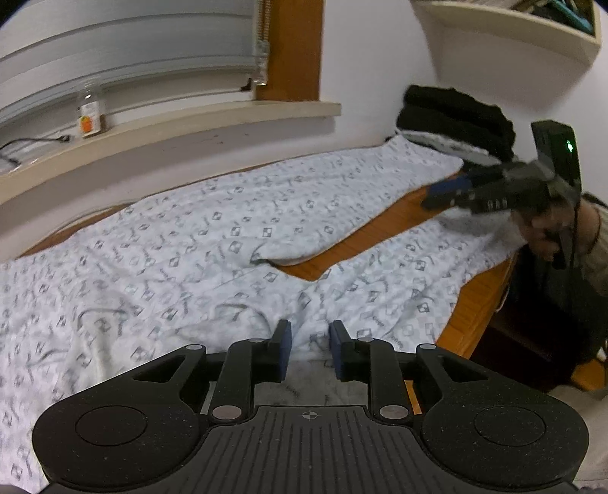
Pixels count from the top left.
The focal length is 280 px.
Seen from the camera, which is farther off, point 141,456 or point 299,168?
Point 299,168
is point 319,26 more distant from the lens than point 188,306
Yes
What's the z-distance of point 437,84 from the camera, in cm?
Approximately 78.5 centimetres
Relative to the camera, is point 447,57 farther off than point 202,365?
Yes
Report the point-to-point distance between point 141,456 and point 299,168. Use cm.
Approximately 43.9 centimetres
